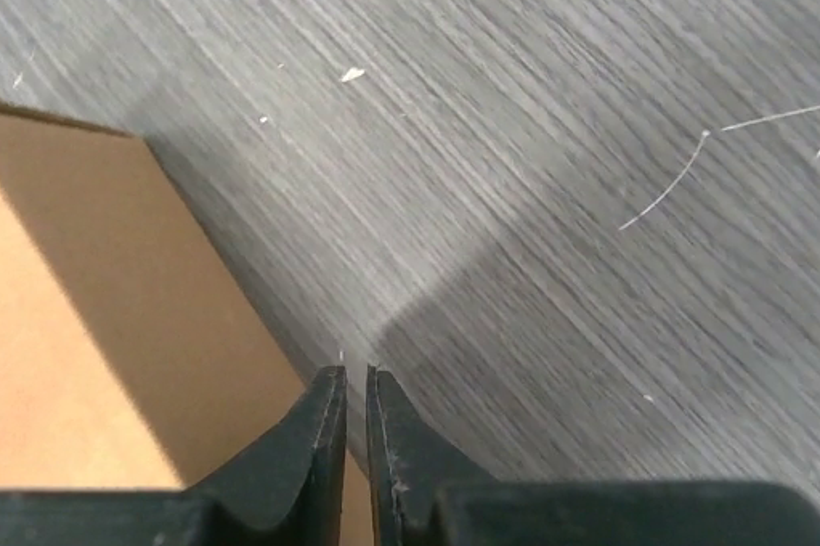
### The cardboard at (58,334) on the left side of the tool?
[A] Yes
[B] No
A

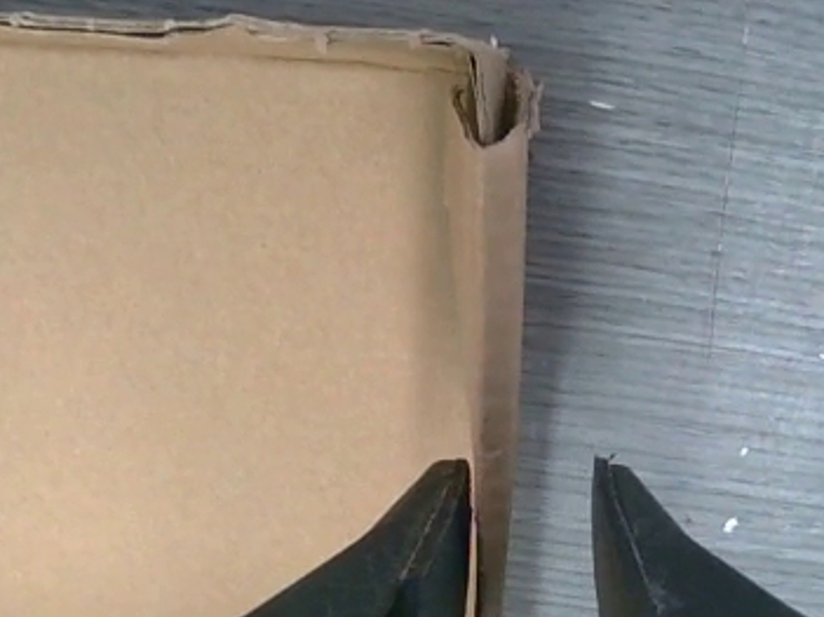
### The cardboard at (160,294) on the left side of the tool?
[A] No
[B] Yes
B

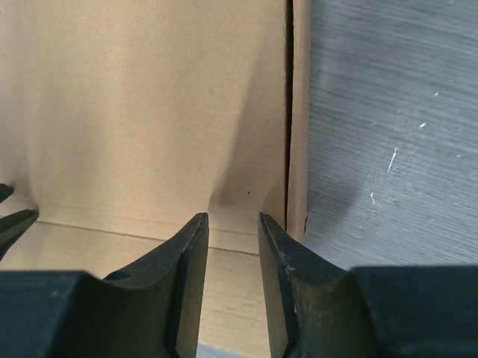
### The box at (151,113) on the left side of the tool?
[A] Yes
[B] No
A

